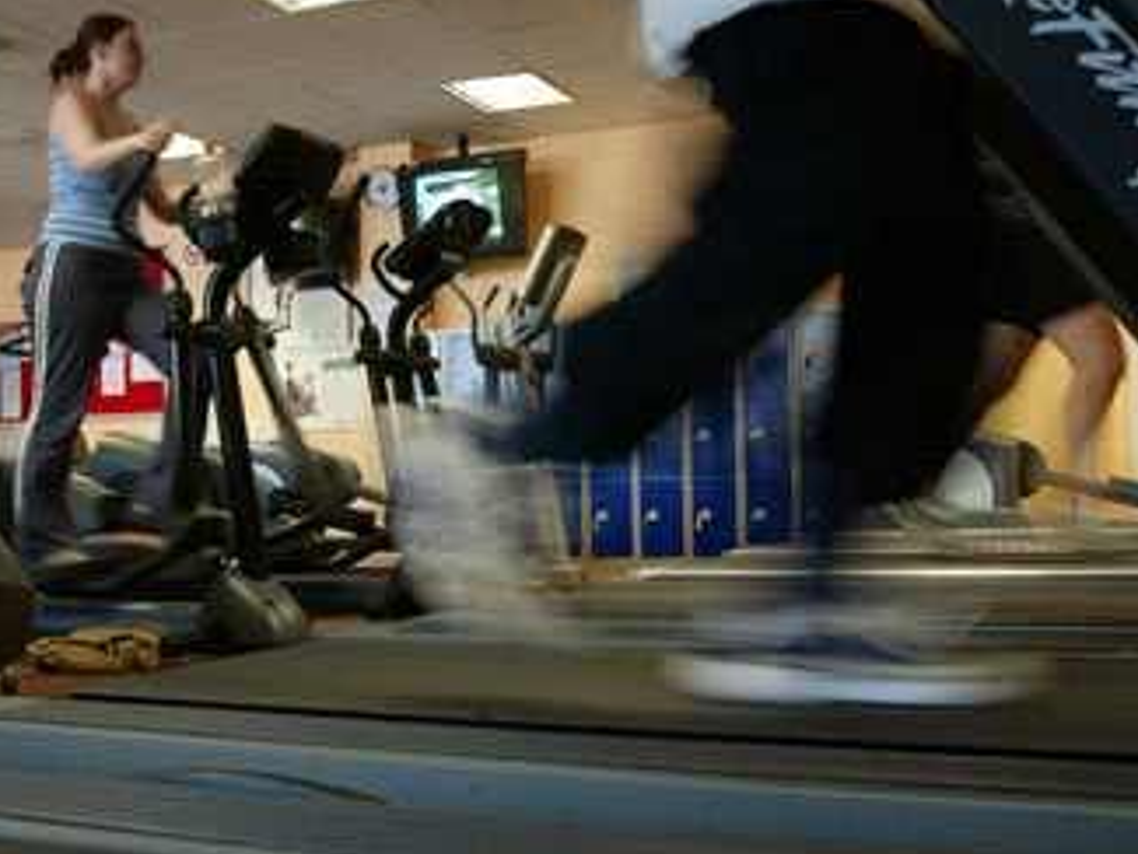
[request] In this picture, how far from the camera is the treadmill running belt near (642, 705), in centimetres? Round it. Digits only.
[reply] 160
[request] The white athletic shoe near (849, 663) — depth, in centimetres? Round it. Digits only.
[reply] 156
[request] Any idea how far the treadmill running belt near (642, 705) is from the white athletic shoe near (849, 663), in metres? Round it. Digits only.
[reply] 0.19
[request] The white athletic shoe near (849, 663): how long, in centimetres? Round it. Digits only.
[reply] 33
